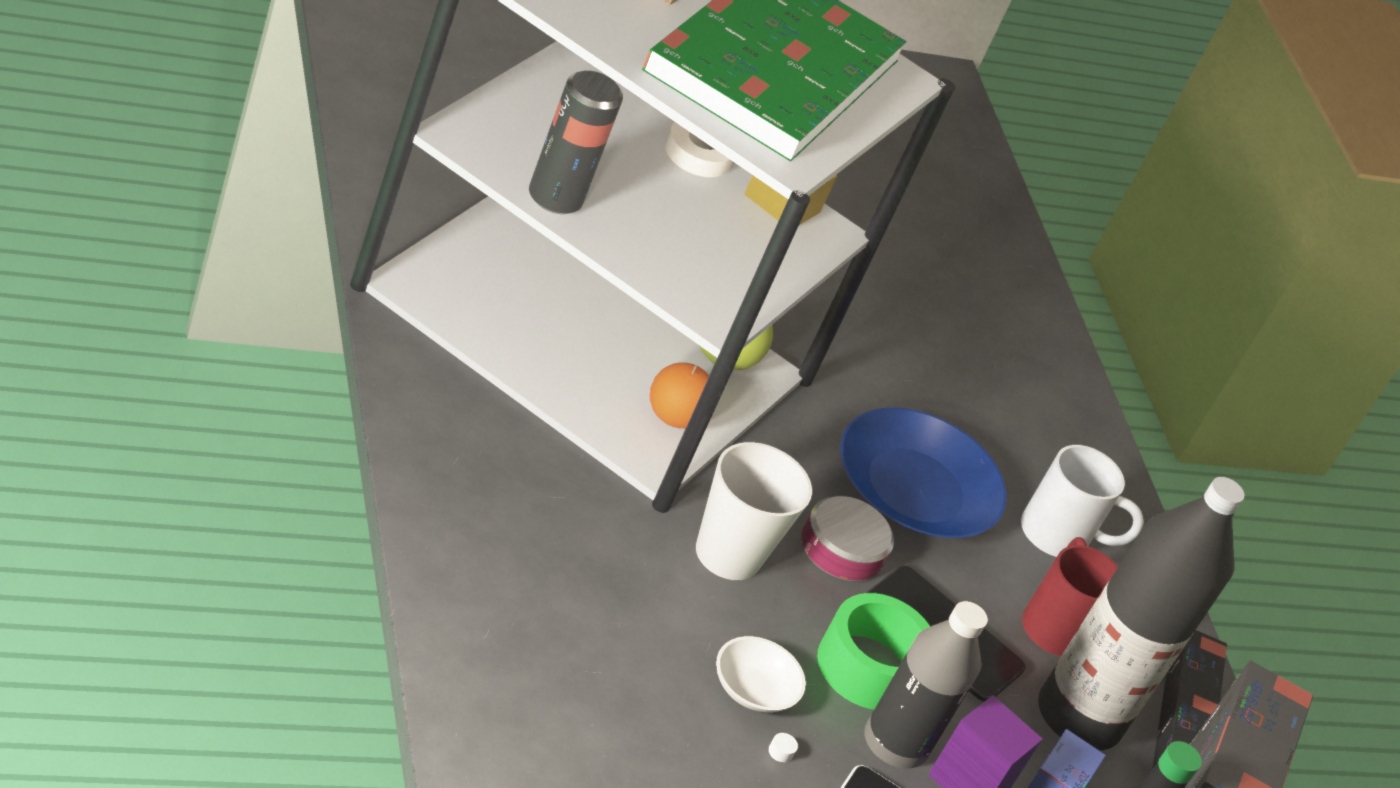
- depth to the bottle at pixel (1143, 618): 2.3 metres
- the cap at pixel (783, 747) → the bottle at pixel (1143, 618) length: 0.3 metres
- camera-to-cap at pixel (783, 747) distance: 2.3 metres
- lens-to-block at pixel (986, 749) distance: 2.3 metres
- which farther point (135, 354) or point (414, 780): Point (135, 354)
